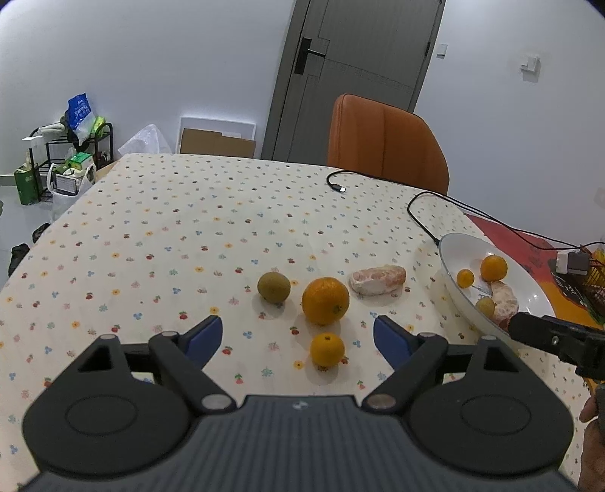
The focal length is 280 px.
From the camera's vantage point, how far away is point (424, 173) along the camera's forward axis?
2.526ft

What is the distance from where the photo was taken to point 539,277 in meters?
0.436

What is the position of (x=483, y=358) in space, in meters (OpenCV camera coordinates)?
(0.058, 0.034, 0.071)

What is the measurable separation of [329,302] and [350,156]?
46.3 centimetres

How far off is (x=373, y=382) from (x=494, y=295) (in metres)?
0.234

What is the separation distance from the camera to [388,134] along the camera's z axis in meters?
0.716

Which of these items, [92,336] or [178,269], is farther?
[178,269]

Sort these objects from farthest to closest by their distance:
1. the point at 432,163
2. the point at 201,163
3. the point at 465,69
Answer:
1. the point at 465,69
2. the point at 432,163
3. the point at 201,163

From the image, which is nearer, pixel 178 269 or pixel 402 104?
pixel 178 269

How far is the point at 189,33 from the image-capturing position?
3.729 feet

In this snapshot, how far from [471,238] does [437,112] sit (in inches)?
54.11

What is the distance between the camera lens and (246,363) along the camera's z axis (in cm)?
18.9

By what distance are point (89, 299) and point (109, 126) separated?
1.729 metres

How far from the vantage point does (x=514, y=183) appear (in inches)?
34.45

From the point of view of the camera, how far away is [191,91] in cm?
136.3

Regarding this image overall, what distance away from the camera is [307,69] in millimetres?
1379

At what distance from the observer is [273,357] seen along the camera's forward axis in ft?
0.653

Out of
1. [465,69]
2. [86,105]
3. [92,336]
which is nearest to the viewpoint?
[92,336]

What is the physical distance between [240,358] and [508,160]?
4.082 ft

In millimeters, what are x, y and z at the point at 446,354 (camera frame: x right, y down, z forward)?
(51, 35, 84)

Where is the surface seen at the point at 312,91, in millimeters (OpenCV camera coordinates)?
(78, -954, 1464)

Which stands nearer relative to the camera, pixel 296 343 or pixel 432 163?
pixel 296 343

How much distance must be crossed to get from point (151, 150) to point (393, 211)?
4.596ft
